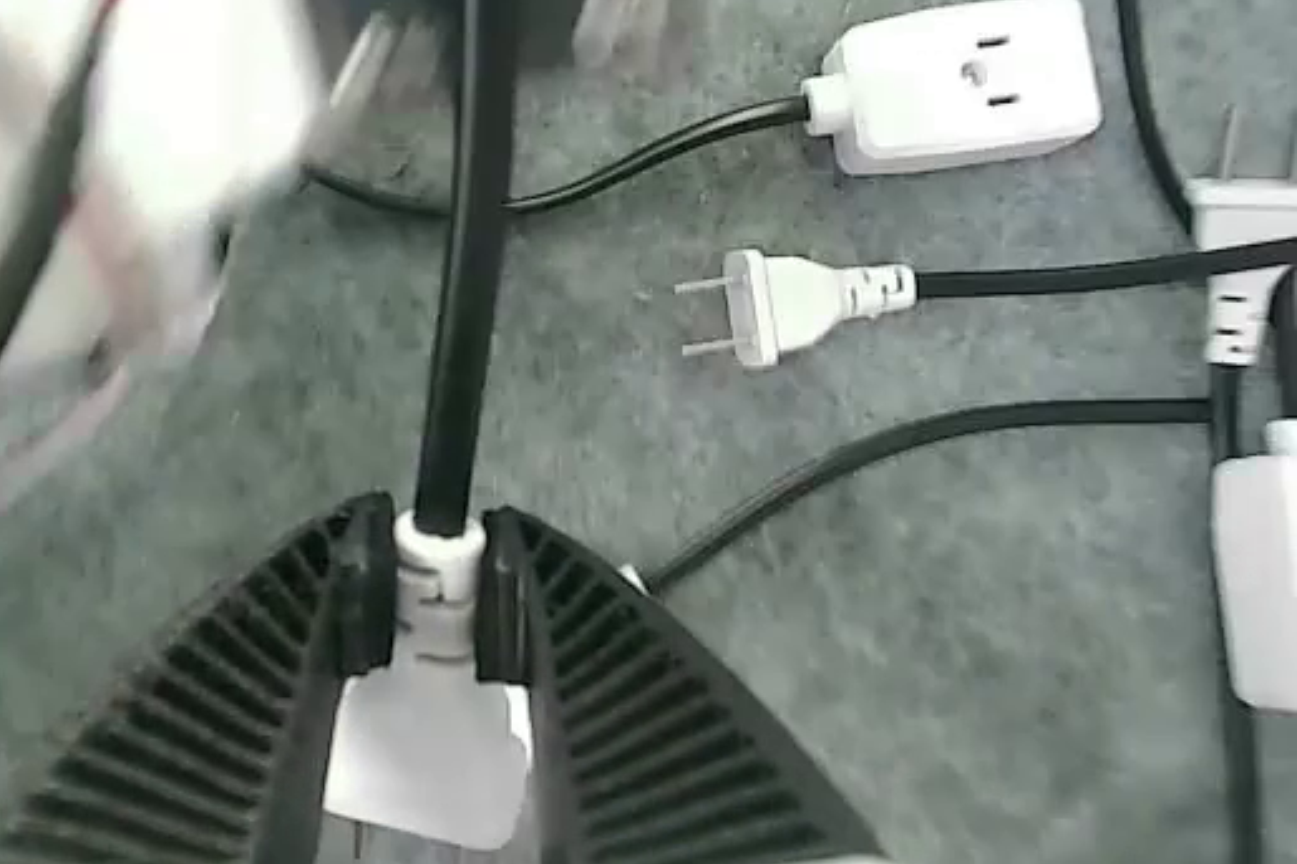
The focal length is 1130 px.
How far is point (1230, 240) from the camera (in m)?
0.240
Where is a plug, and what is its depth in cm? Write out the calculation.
Position in the image: (970, 84)
Edge pixels: (811, 106), (1091, 67)
Span in pixels = sqrt((1091 - 811)^2 + (106 - 67)^2) = 283 px
True span: about 5.6 cm
Depth = focal length * true span / span in pixels = 1130 * 5.6 / 283 = 22.4 cm
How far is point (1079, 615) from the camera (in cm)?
23.9
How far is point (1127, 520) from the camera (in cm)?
24.1
